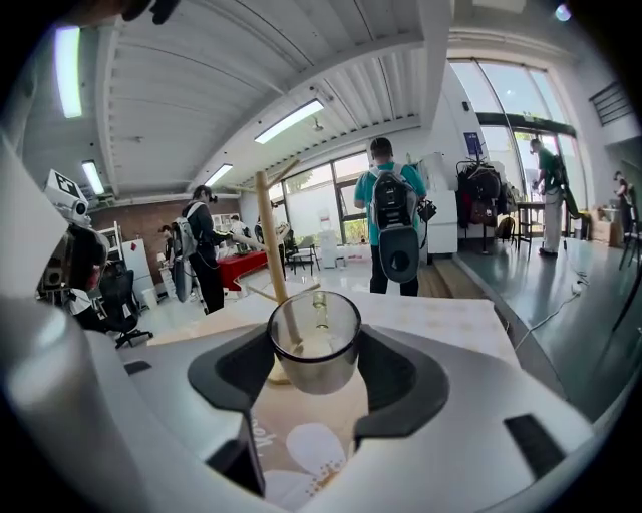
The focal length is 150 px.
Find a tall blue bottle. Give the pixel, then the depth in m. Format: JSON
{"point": null, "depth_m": null}

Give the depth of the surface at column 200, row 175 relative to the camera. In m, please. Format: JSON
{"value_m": 2.73}

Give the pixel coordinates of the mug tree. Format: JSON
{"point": [268, 240]}

